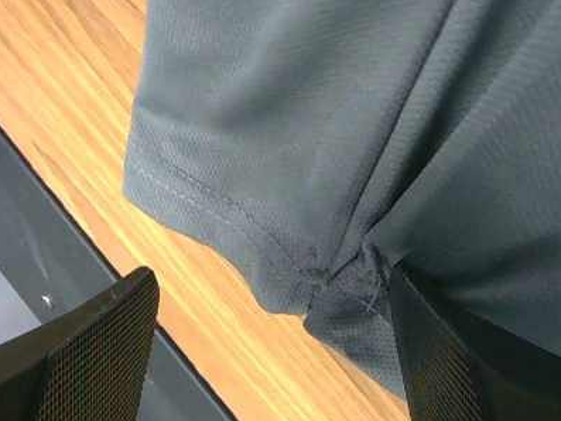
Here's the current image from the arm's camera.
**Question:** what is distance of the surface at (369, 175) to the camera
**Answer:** As far as I can tell, the surface at (369, 175) is 5.3 in from the camera.

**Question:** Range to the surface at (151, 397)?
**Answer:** The camera sees the surface at (151, 397) at a depth of 12.3 in.

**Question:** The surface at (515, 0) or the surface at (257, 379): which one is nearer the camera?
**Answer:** Weighing the surface at (515, 0) against the surface at (257, 379) for camera distance, the nearer is the surface at (515, 0).

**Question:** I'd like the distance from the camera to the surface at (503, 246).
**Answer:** In this image, the depth of the surface at (503, 246) is roughly 4.9 in.

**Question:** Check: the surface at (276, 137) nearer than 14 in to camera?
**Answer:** yep

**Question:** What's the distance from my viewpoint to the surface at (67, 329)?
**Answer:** Seen from the camera, the surface at (67, 329) lies at a depth of 3.9 in.

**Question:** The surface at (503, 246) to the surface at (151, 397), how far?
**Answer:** Measured in 3D, the distance from the surface at (503, 246) to the surface at (151, 397) is 9.6 in.

